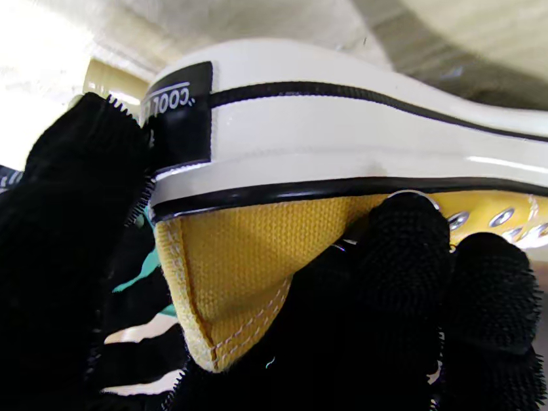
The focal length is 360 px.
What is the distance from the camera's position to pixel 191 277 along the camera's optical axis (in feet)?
0.279

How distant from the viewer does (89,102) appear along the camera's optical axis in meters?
0.074

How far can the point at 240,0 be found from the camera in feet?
0.505

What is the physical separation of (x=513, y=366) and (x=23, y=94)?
41.3 centimetres

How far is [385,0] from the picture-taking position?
0.133m

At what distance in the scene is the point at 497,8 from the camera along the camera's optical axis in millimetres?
122

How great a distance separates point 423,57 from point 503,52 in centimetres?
3.0

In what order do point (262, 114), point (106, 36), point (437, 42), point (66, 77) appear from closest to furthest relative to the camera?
point (262, 114), point (437, 42), point (106, 36), point (66, 77)

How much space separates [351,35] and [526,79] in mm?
75

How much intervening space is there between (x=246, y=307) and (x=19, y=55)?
0.278m

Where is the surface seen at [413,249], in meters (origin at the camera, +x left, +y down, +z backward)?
(-0.033, 0.011, -0.085)

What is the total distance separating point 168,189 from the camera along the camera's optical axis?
0.270 ft

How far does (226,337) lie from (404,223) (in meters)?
0.053

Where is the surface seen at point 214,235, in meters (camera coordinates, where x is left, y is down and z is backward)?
(0.014, 0.007, -0.083)

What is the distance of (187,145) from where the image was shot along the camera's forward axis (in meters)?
0.081

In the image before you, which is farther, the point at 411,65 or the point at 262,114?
the point at 411,65

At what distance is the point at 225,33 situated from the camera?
0.178m

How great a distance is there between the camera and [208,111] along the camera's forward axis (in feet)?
0.265

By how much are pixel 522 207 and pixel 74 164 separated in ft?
0.500

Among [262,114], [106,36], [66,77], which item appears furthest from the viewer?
[66,77]

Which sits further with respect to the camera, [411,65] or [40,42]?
[40,42]

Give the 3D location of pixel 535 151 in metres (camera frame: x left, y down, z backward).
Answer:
(-0.098, -0.020, -0.133)
